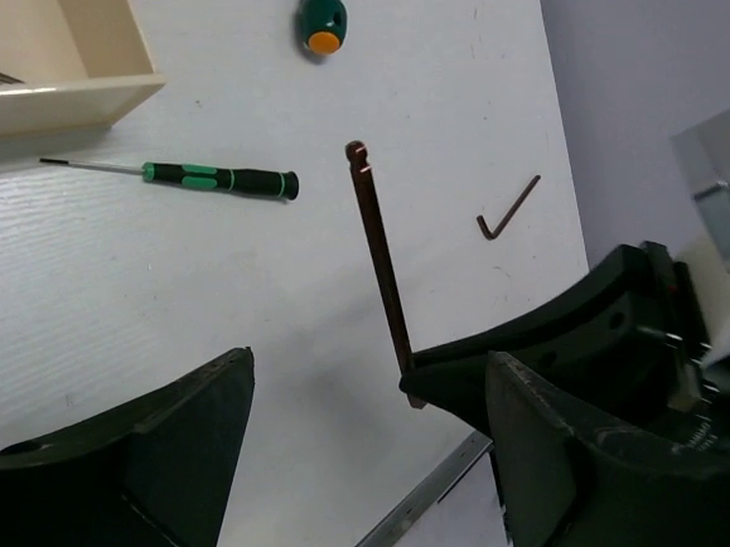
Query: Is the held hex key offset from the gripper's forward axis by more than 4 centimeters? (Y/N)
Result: N
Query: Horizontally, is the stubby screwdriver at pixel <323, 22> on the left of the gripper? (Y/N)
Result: Y
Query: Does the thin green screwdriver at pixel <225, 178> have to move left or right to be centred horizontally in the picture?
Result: right
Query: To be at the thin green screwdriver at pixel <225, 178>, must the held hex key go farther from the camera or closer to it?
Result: farther
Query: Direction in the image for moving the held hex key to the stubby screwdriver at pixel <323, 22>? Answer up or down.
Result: up
